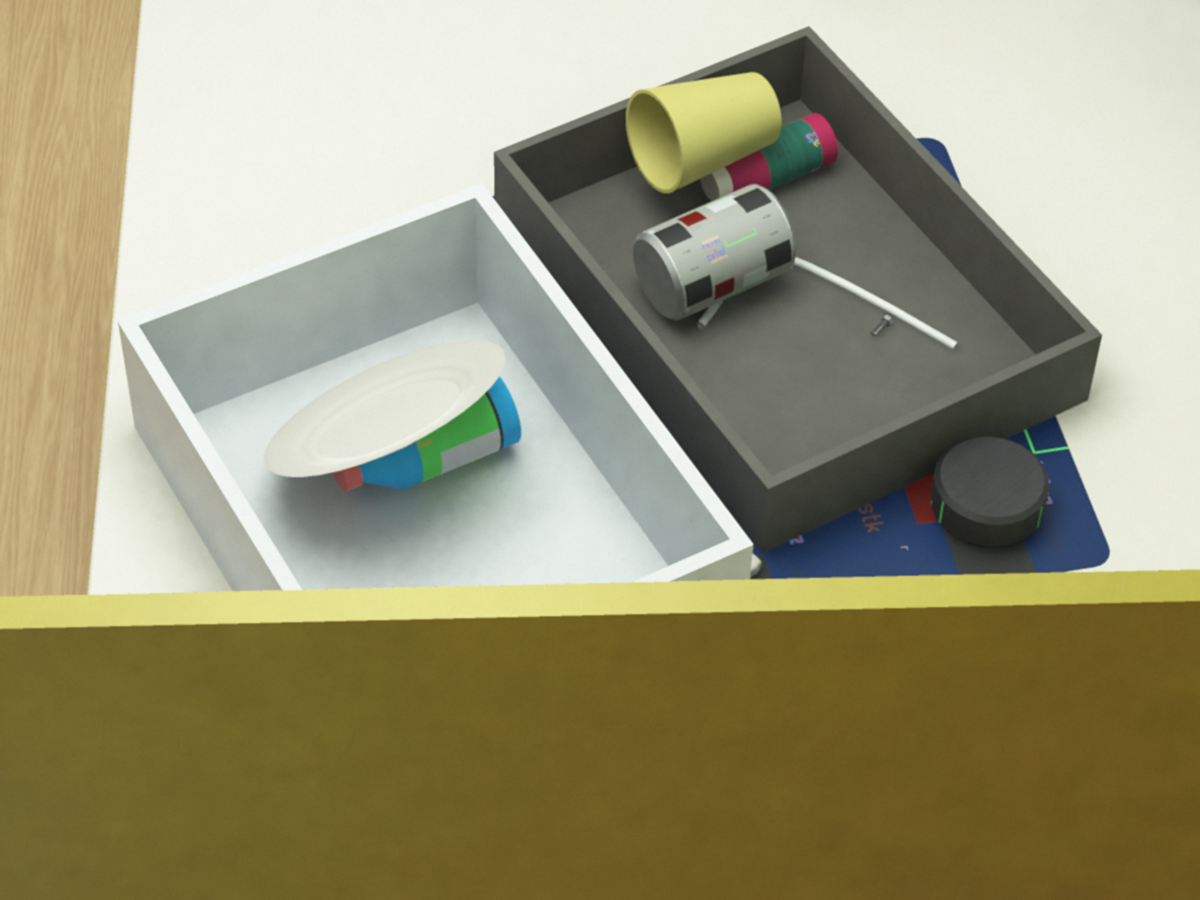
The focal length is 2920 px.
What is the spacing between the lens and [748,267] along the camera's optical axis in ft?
7.424

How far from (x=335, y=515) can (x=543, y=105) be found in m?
0.472

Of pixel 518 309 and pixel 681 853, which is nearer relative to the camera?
pixel 681 853

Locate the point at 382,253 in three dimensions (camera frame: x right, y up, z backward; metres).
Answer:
(-0.164, 0.149, -2.209)

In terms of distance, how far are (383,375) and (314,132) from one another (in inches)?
12.84

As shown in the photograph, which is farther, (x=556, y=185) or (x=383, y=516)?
(x=556, y=185)

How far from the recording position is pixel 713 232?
7.388 feet

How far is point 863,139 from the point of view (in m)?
2.393

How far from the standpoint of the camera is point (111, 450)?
7.242ft

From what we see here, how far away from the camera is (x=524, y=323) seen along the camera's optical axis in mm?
2226

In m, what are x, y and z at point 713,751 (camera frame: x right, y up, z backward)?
(0.060, -0.160, -1.553)

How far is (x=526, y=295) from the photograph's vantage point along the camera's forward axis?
7.210ft

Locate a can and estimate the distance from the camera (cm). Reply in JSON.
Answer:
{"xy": [989, 491], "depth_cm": 215.0}

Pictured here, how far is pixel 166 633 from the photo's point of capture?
145.3 cm

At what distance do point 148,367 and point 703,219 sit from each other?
451 millimetres

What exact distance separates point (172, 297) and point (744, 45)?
553mm

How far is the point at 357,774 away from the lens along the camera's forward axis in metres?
1.555

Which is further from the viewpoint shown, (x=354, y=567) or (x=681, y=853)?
(x=354, y=567)
